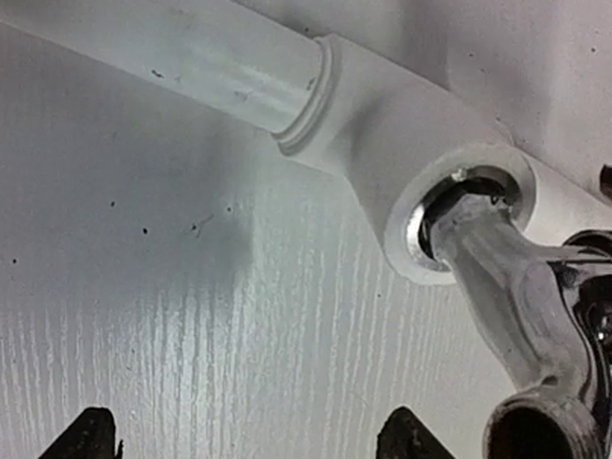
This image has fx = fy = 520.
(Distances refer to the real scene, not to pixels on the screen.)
| point (532, 85) → point (462, 409) length | 13.3 cm |
| Distance (point (430, 93), point (73, 449)) | 10.6 cm |
| direct distance point (24, 70)–point (503, 241) | 12.0 cm |
